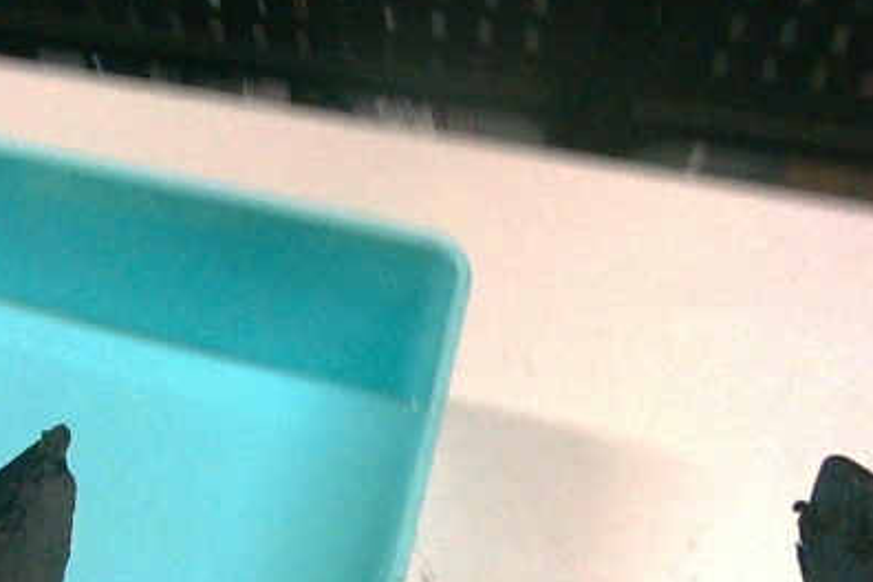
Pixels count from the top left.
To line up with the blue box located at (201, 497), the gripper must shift left.
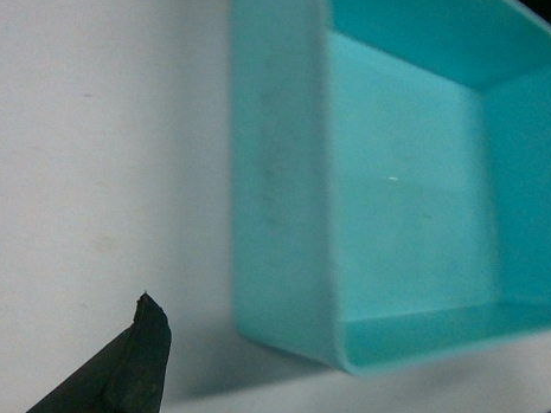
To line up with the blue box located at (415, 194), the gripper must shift right.
